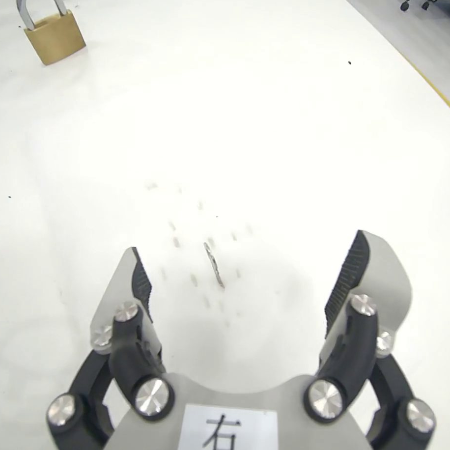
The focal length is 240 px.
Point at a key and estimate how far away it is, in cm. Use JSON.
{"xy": [214, 264], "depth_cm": 17.0}
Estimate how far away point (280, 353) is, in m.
0.157
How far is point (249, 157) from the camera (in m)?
0.203
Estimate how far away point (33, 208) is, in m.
0.172
